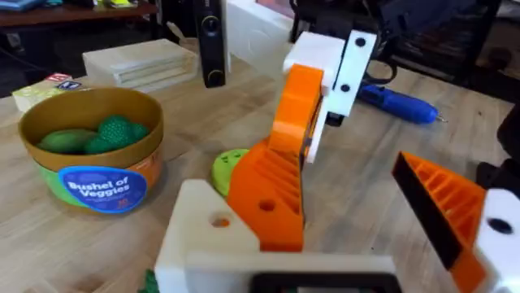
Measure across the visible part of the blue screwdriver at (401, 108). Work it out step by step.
Physical size ~ 4.6 cm
Opposite edges: (399, 117), (406, 95)
Apparent size = sqrt((406 - 399)**2 + (117 - 95)**2) = 23 px
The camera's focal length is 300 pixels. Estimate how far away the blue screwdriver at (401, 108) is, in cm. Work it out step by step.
Distance = focal length * physical size / apparent size = 300 * 4.6 / 23 = 60.0 cm
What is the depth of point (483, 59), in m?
1.67
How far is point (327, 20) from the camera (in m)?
0.22
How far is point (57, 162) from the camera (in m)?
0.27
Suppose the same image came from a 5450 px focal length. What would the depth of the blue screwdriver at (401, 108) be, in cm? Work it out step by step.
Distance = focal length * physical size / apparent size = 5450 * 4.6 / 23 = 1090.0 cm
